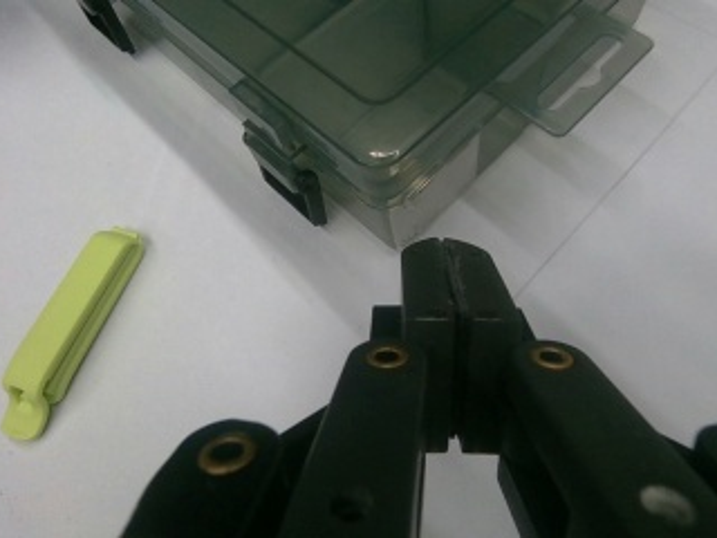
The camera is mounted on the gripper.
Which one is more distant from the lens: the yellow-green clip or the box? -> The yellow-green clip.
The length of the yellow-green clip is what? -> ~67 mm.
